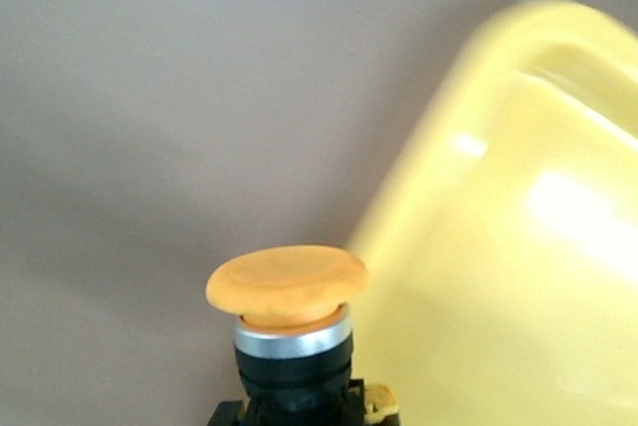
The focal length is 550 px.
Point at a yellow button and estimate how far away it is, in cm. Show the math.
Location: (281, 287)
Edges: (207, 299), (367, 276)
Apparent size = √((367 - 207)² + (299 - 276)²) = 162 px
Real size ≈ 4.1 cm
Depth = focal length × real size / apparent size = 550 × 4.1 / 162 = 13.9 cm
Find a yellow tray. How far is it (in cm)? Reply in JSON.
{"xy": [572, 241], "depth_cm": 24.9}
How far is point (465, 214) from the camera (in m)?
0.243
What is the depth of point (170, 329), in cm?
24.7
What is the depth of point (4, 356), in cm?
24.4
